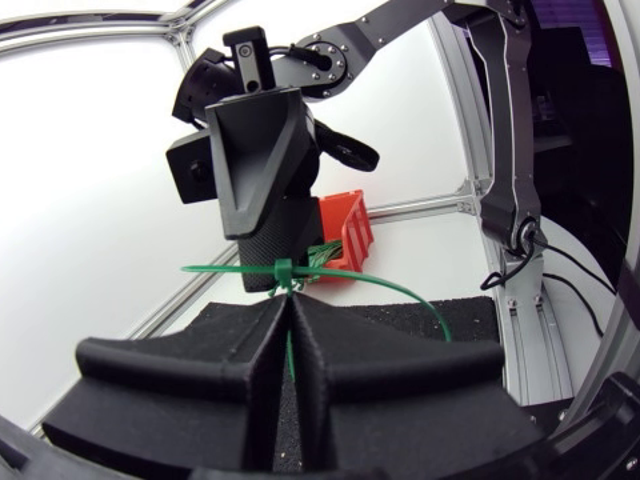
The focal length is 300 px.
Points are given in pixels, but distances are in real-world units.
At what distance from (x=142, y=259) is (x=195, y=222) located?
21.3 cm

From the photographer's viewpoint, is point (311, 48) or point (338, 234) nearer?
point (311, 48)

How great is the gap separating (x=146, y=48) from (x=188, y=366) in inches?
38.03

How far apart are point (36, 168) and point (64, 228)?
14.5 centimetres

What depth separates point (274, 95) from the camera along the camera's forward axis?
13.8 centimetres

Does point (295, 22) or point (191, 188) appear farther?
point (295, 22)

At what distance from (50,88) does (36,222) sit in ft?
1.00

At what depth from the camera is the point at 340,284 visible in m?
0.61

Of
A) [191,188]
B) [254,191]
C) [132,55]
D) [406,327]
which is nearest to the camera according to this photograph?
[254,191]

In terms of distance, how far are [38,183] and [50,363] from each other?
37.3cm

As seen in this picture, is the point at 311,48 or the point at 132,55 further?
the point at 132,55

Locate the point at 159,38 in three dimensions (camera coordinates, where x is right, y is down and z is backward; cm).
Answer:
(-48.8, -62.6, -68.6)

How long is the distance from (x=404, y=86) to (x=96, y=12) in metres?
0.79

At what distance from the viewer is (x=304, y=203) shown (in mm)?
172

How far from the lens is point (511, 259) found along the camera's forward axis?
34.0 centimetres

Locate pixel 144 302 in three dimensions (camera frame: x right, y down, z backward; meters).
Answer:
(-0.421, 0.159, -0.638)

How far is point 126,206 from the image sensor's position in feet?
2.01

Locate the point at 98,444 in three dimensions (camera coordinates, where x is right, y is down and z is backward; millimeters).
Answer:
(-27, 28, -24)

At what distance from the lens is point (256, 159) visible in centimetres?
13.5

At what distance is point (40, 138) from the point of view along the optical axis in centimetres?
40.0

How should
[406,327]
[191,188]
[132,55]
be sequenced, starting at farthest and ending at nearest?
[132,55]
[406,327]
[191,188]

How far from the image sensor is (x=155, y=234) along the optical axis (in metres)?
0.69

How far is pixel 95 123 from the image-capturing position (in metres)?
0.53
